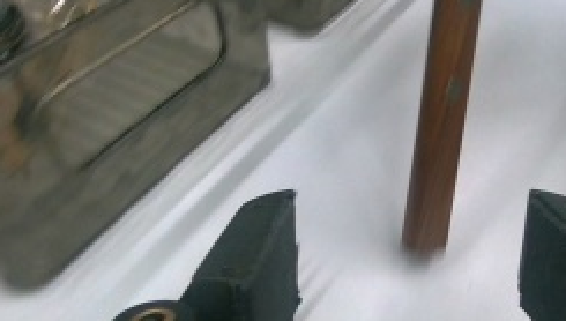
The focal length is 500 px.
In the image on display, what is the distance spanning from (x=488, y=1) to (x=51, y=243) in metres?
0.281

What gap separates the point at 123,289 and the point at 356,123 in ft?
0.408

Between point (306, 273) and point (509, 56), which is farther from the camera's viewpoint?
point (509, 56)

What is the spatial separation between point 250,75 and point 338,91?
45mm

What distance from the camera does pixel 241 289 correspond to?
6.9cm

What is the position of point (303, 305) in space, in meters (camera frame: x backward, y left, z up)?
(-0.174, -0.008, -0.051)

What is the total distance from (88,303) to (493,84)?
213 millimetres

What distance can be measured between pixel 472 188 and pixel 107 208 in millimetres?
146

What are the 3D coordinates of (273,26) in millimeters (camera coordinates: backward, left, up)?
(-304, 4, 78)

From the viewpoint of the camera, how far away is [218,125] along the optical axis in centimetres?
24.0

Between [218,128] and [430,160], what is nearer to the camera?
[430,160]

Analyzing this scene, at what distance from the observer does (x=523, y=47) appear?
27.8cm

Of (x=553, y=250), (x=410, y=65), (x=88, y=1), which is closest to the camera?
(x=553, y=250)

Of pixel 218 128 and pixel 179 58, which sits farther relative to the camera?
pixel 179 58

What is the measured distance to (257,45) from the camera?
242mm

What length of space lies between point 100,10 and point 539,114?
19.7 cm

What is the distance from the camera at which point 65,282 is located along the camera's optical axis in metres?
0.190

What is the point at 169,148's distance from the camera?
0.217 m

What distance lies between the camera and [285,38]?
0.296 metres

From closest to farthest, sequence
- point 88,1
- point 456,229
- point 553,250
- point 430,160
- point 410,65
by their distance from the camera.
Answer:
point 553,250
point 430,160
point 456,229
point 410,65
point 88,1

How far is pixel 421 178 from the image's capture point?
6.64 inches

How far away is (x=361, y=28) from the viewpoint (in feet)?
0.986

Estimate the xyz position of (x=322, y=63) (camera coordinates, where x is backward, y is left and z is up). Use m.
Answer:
(-0.277, -0.022, 0.052)
